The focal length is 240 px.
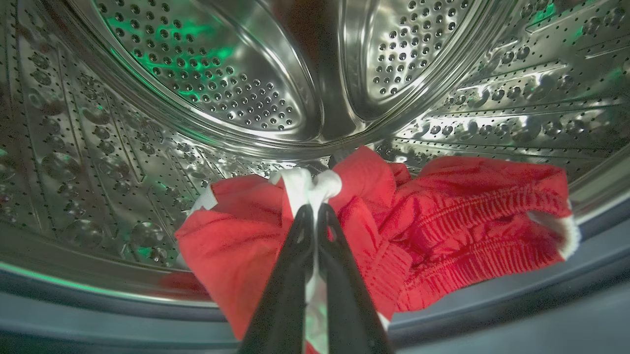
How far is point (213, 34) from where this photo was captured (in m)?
0.267

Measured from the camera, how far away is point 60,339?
0.104 m

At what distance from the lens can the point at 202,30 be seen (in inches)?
10.30

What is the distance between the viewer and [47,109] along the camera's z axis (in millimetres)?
192

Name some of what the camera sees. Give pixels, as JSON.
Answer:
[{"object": "clothes", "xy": [442, 235]}]

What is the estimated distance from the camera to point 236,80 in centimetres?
30.1

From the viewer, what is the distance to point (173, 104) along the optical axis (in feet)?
0.968

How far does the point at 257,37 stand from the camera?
0.273 meters
